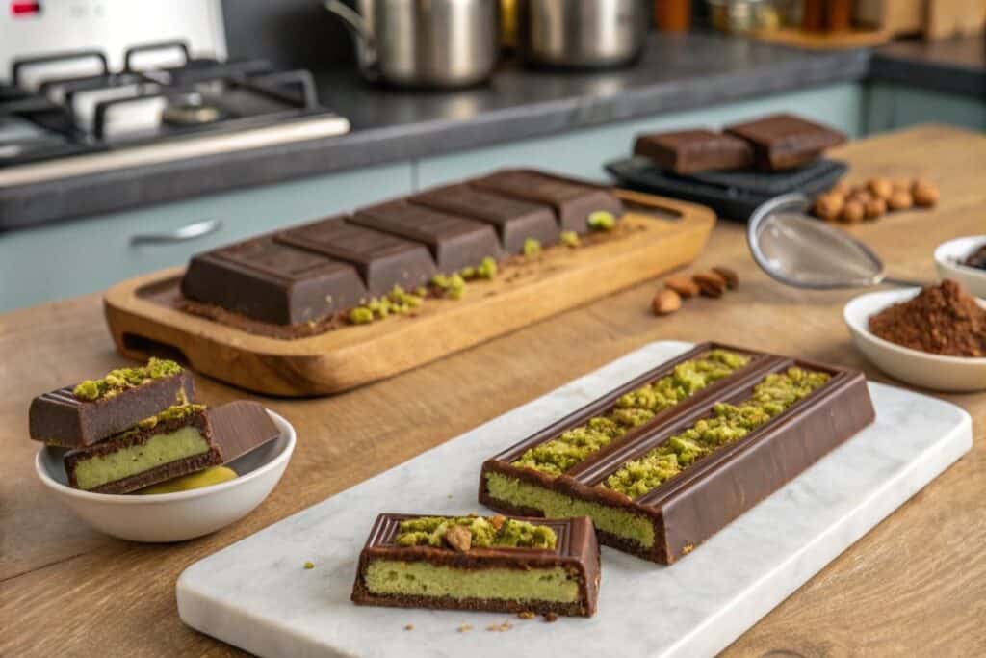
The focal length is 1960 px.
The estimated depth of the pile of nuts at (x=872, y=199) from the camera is 138.5 centimeters.
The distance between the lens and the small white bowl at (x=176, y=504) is 85.2 centimeters.
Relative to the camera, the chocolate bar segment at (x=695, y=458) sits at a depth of 88.5 centimeters.
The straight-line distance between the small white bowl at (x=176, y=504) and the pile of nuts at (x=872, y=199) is 69.1 centimeters.
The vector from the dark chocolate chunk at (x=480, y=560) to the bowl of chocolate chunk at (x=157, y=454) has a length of 15.8 centimeters.
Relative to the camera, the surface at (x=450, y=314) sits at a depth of 109.5 centimeters.
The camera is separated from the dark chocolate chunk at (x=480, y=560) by 80.0 centimeters.
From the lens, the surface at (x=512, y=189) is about 126.2 centimeters away.
